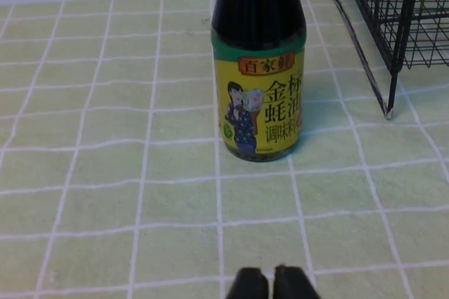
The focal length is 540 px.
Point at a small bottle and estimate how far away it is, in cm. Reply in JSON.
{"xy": [257, 22], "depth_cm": 29.4}
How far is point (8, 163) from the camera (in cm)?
36.7
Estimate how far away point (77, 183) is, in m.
0.353
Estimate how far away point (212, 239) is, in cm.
31.6
